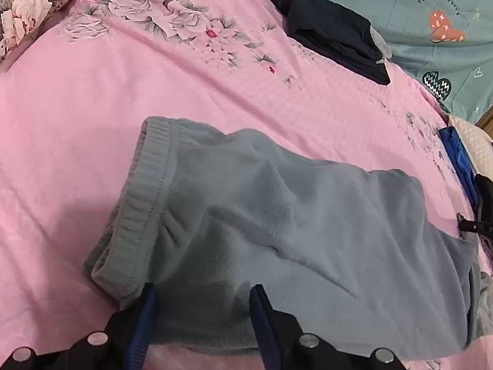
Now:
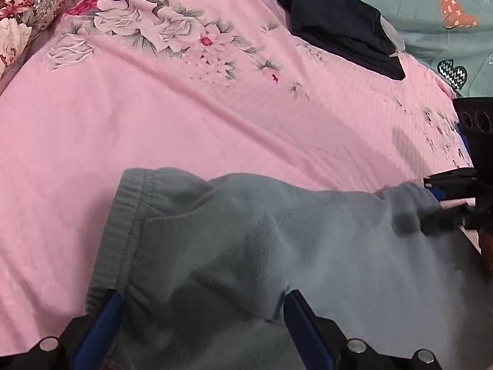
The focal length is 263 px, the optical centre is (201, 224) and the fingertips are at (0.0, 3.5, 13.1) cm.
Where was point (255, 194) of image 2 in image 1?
[262, 147]
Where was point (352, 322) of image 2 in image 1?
[347, 274]
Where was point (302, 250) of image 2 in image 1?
[301, 195]
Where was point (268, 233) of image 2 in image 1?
[273, 176]
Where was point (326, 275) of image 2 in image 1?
[324, 222]
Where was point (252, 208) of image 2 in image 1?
[259, 157]
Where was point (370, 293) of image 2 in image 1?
[364, 250]
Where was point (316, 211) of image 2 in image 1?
[311, 171]
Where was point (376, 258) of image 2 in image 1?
[369, 221]
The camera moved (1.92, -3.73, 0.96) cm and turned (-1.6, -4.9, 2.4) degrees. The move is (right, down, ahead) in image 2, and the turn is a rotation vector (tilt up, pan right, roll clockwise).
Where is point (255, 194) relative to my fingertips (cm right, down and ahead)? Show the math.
In image 1: (262, 147)
Lens distortion: small
With the camera's turn undone = (262, 147) rotated by (1.6, 4.9, -2.4) degrees = (283, 134)
Parallax in y = 134 - 194 = -60 px
Pixels from centre = 134 - 224 = -90 px
Depth = (focal length × move down - pixels from centre × move ahead) / parallax = (263 × (-3.73) - (-90) × 0.96) / (-60) = (-980.99 - (-86.4)) / (-60) = -894.59 / (-60) = 14.9 cm
Right of the camera = (x - centre x) × depth / focal length = (255 - 201) × 14.9 / 263 = 3.1 cm
Down from the camera = (y - centre y) × depth / focal length = (194 - 224) × 14.9 / 263 = -1.7 cm
From the fingertips = (right, down, depth) - fingertips = (3.1, -1.7, 14.9) - (0.0, 3.5, 13.1) = (3.1, -5.2, 1.8) cm
Is that point where the fingertips would close? no
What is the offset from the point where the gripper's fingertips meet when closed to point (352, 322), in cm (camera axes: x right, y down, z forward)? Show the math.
In image 1: (347, 274)
Lens distortion: too large to triangulate
Depth ≈ 13.8 cm
Right of the camera ≈ 9.5 cm
Down from the camera ≈ 6.2 cm
From the fingertips = (right, down, depth) - fingertips = (9.5, 6.2, 13.8) - (0.0, 3.5, 13.1) = (9.5, 2.7, 0.7) cm
Is that point where the fingertips would close? no
